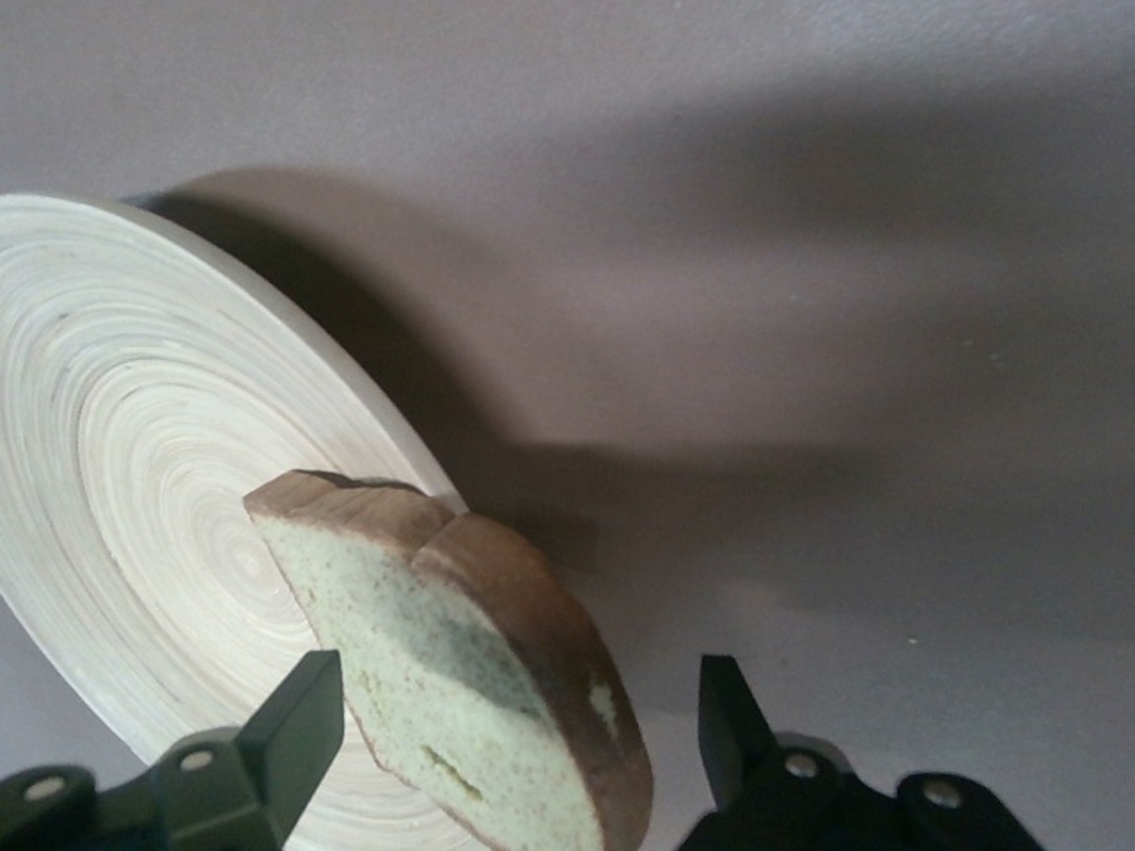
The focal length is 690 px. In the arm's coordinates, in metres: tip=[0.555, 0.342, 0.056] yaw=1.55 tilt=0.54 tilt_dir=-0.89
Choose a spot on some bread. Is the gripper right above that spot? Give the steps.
Bread: at (486, 695)
Spot straight below the gripper: (526, 678)
Error right in the image ≈ -0.006 m
Error up in the image ≈ 0.001 m
Image right, in the arm's axes = (cos(yaw), sin(yaw)) = (cos(1.55), sin(1.55)) = (0.021, 1.000)
Image up, in the arm's axes = (-sin(yaw), cos(yaw)) = (-1.000, 0.021)
Move = error right × image right + error up × image up = -0.006 × (0.021, 1.000) + 0.001 × (-1.000, 0.021) = (-0.001, -0.006) m
Goal = tip + move = (0.555, 0.342) + (-0.001, -0.006) = (0.554, 0.336) m
Length of the move = √((-0.001)² + (-0.006)²) = 0.006 m
Lined up (within 0.02 m)? 0.006 < 0.02, so yes
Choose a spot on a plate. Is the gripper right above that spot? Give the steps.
Plate: at (167, 385)
Spot straight below the gripper: (526, 678)
Error right in the image ≈ -0.170 m
Error up in the image ≈ 0.031 m
Image right, in the arm's axes = (cos(yaw), sin(yaw)) = (cos(1.55), sin(1.55)) = (0.021, 1.000)
Image up, in the arm's axes = (-sin(yaw), cos(yaw)) = (-1.000, 0.021)
Move = error right × image right + error up × image up = -0.170 × (0.021, 1.000) + 0.031 × (-1.000, 0.021) = (-0.035, -0.169) m
Goal = tip + move = (0.555, 0.342) + (-0.035, -0.169) = (0.520, 0.173) m
Length of the move = √((-0.035)² + (-0.169)²) = 0.173 m
Lined up (within 0.02 m)? 0.173 ≥ 0.02, so no
